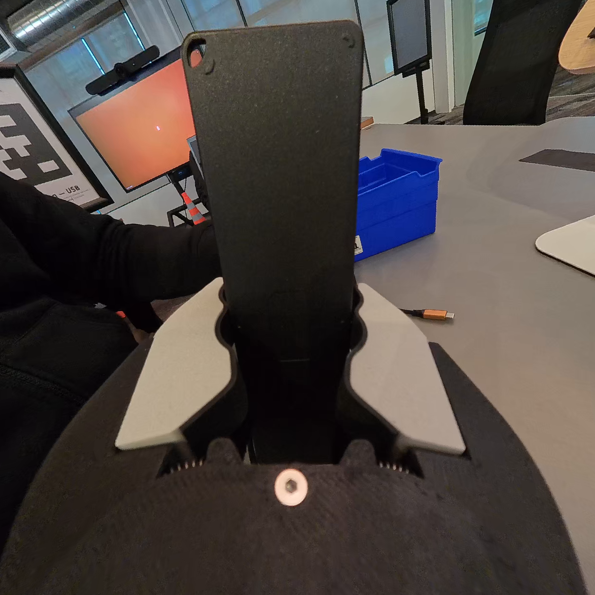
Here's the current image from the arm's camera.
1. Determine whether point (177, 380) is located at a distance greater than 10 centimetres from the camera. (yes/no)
no
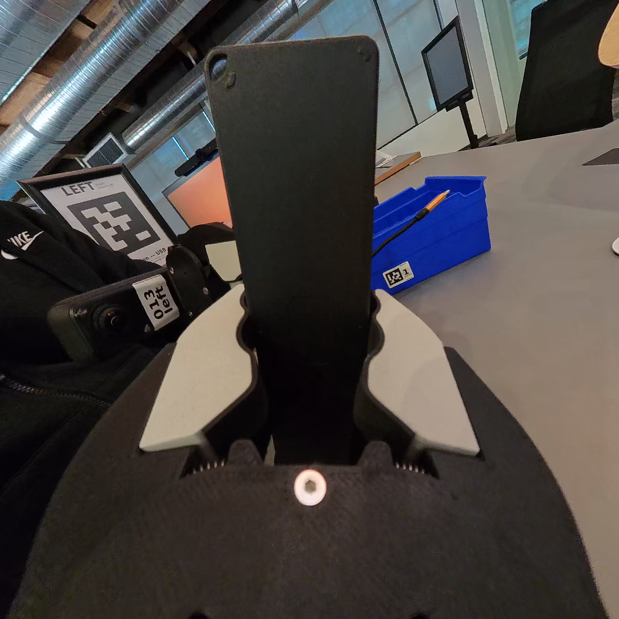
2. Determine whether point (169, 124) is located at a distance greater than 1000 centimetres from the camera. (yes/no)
no
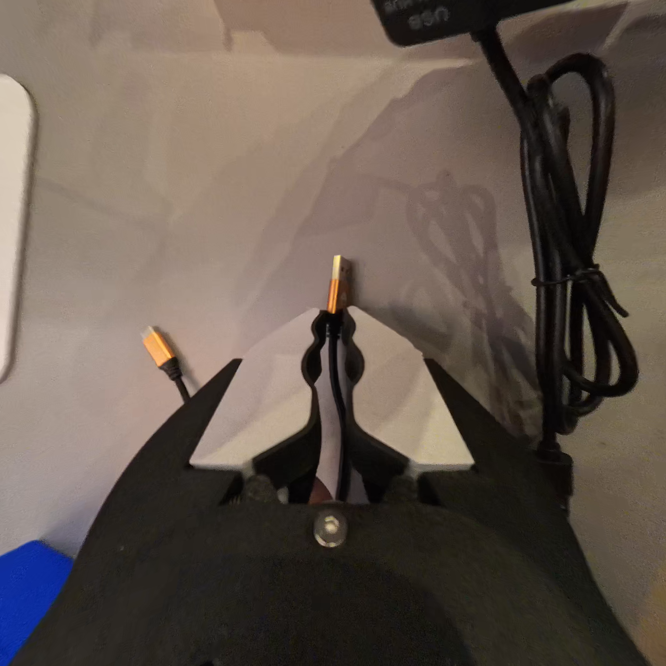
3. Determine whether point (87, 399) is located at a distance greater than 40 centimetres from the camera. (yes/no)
no
